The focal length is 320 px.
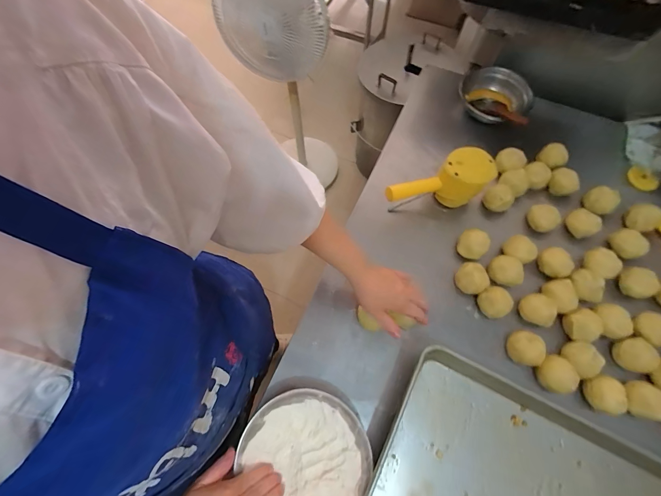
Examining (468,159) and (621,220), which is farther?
(621,220)

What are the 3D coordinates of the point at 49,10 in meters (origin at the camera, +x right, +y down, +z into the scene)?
(-0.140, -0.118, 0.157)

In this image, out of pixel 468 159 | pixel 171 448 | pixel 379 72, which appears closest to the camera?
pixel 171 448

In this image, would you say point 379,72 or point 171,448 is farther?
point 379,72

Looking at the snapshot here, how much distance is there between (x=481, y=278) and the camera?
56.3 centimetres

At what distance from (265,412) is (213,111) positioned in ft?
1.370

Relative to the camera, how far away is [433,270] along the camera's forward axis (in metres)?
0.653

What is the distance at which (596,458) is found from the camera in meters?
0.479

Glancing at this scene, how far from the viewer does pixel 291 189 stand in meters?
0.352

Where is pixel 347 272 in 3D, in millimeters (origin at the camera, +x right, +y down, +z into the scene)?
(25, 36, 469)

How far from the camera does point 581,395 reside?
51.9cm

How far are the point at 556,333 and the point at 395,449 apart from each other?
365mm

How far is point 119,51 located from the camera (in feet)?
0.602

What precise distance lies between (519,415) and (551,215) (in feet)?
1.226

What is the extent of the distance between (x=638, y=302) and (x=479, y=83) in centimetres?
57.3

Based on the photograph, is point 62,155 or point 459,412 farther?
point 459,412

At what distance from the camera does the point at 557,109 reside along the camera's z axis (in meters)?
0.807

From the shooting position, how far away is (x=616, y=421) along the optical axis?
1.623 feet

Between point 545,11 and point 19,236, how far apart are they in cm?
88.8

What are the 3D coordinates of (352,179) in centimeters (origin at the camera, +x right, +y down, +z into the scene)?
(11.9, -37.4, 173.0)

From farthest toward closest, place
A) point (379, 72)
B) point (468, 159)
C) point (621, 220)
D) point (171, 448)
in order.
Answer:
1. point (379, 72)
2. point (621, 220)
3. point (468, 159)
4. point (171, 448)

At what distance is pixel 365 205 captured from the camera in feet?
2.384

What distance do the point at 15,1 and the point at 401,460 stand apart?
0.592 m
